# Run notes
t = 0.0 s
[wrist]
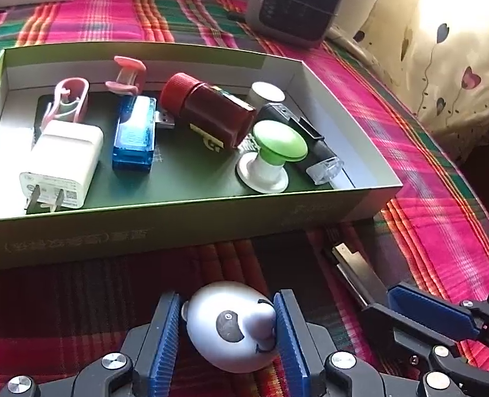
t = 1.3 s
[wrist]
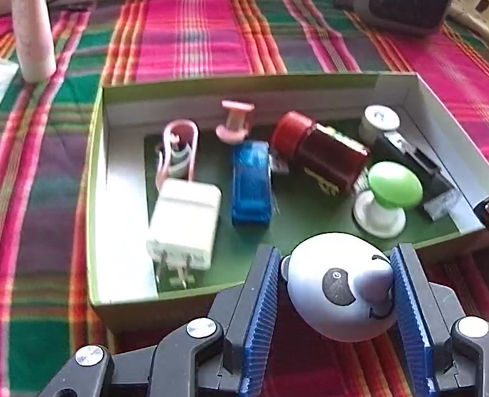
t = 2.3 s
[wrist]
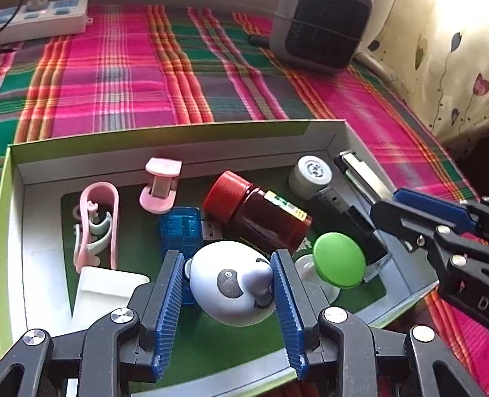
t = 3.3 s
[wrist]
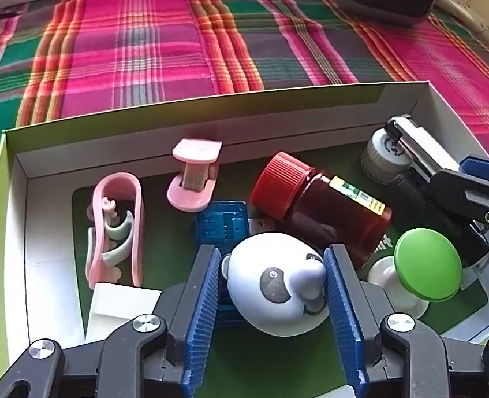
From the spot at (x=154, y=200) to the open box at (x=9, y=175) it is 7 cm.
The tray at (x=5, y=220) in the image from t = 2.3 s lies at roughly 11 cm from the camera.
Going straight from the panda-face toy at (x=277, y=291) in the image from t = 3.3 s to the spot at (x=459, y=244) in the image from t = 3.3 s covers 10 cm.
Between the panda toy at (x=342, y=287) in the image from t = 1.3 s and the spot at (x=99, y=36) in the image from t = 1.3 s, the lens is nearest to the panda toy at (x=342, y=287) in the image from t = 1.3 s.
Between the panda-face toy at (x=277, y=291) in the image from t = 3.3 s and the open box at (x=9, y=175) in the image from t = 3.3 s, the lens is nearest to the panda-face toy.
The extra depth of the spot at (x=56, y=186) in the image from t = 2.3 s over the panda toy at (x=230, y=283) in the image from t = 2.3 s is 4 cm.
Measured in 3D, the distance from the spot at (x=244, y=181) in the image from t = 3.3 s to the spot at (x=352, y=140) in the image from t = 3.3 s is 7 cm.
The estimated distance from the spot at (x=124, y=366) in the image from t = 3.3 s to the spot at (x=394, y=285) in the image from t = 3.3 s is 12 cm.
